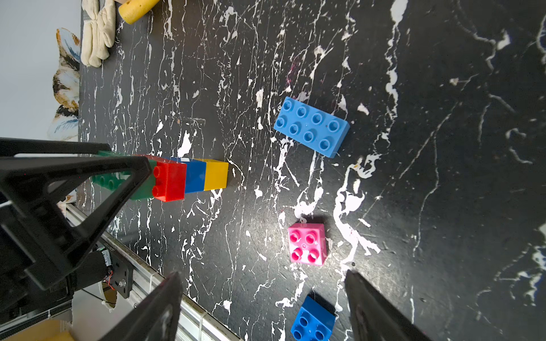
[request] The pink brick seen at column 306, row 235 within 3.7 cm of the fingers' ends? True or false?
[reply] False.
[request] How far is the light blue brick seen at column 315, row 128 laterally from where the fingertips are?
[reply] Right 4.4 cm.
[request] Project the fingertip-to-light blue brick seen at column 315, row 128 vector onto the approach axis: how long is it?
[reply] 10.8 cm.
